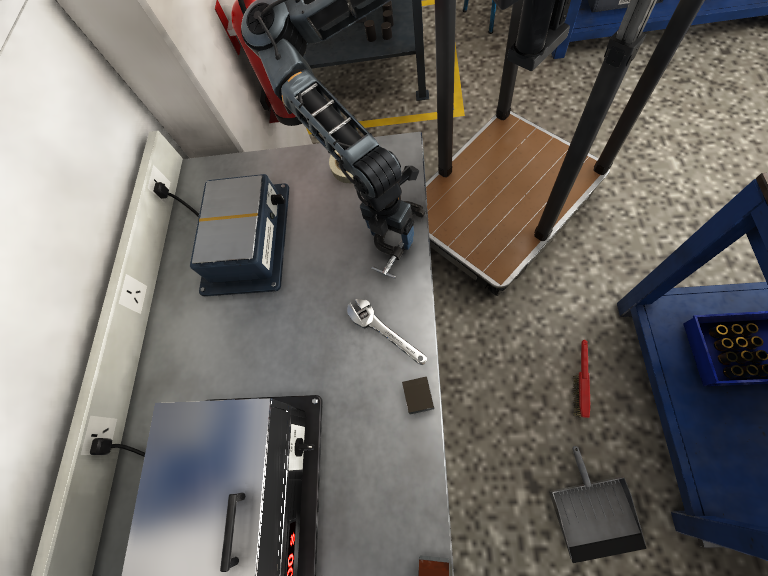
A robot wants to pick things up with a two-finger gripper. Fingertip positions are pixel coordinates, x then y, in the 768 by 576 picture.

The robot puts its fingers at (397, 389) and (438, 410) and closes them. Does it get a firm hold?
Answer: Yes

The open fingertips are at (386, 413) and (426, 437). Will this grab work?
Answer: No

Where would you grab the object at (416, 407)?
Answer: [[401, 400], [435, 392]]

